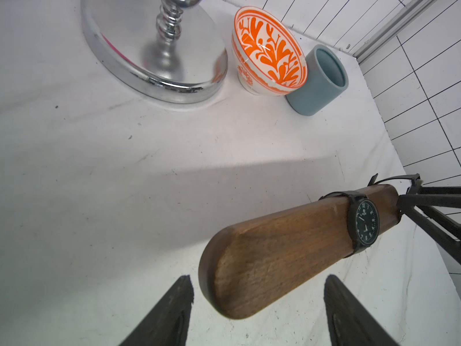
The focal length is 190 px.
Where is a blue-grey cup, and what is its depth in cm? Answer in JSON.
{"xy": [326, 83], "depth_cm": 27.3}
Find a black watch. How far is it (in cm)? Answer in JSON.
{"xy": [362, 221], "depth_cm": 17.7}
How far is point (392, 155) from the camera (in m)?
0.494
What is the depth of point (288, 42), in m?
0.282
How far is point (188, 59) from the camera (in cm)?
21.5
